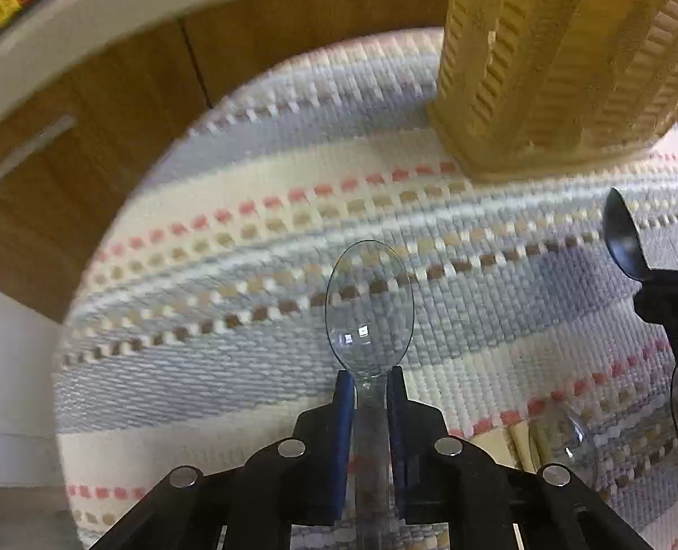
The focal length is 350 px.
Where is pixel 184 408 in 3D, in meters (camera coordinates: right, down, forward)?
(-0.068, 0.056, 0.133)

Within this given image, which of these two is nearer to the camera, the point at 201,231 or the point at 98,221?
the point at 201,231

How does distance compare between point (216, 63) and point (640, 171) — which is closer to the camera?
point (640, 171)

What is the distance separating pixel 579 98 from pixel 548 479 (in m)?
0.148

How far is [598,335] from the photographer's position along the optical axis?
0.131 m

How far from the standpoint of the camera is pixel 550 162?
0.156 metres

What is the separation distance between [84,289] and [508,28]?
0.232 metres

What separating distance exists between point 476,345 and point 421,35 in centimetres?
23.5

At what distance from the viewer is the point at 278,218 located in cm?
16.3

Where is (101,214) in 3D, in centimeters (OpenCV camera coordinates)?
(-25.6, -6.7, 30.8)

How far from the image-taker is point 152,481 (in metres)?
0.120

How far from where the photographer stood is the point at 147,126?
9.68 inches

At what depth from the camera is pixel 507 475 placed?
0.066 m

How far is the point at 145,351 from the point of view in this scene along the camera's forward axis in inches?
5.63

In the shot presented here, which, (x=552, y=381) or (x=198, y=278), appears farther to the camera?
(x=198, y=278)

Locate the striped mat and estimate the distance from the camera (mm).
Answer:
(236, 271), 154 mm

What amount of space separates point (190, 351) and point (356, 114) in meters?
0.153

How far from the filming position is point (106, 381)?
0.453 ft
